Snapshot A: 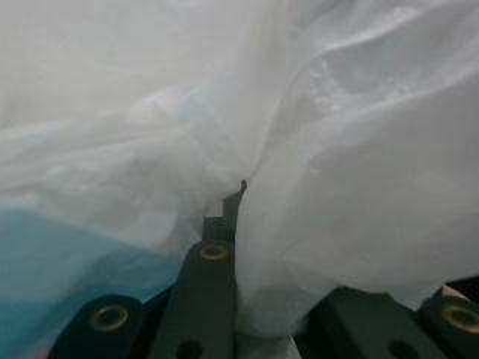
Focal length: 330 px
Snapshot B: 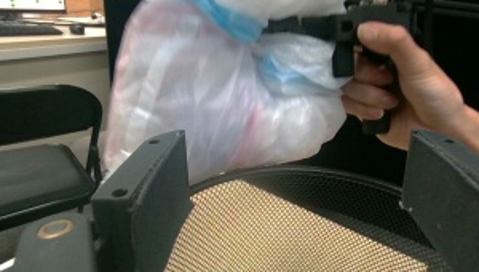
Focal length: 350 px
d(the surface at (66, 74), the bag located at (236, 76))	65.4 in
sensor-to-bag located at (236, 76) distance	9.7 in
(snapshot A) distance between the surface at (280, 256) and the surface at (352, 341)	0.8 in
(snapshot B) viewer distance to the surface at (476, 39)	39.9 in
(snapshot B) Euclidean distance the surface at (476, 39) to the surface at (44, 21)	75.5 in
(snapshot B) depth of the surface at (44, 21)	71.3 in
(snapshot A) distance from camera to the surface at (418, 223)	2.5 in
